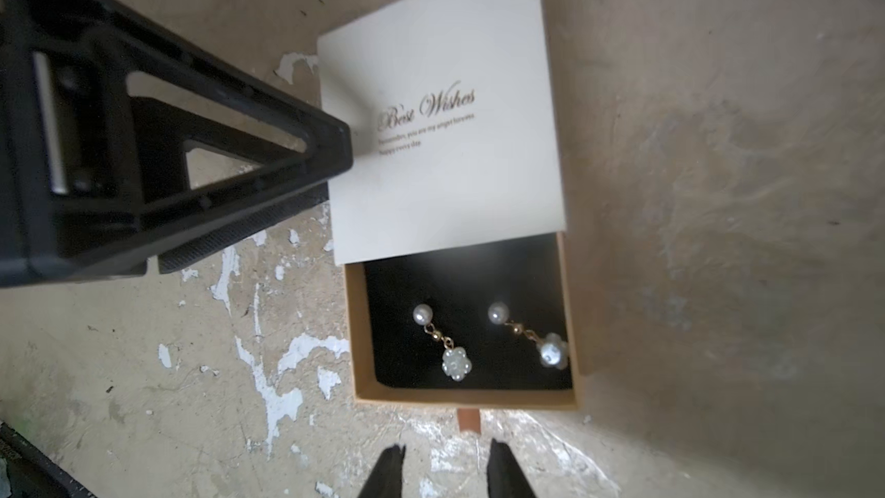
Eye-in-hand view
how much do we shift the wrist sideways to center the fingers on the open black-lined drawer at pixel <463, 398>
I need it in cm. 0.7 right
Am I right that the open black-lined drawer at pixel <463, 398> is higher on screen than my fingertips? yes
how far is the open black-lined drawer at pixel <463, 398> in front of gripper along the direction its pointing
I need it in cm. 3.5
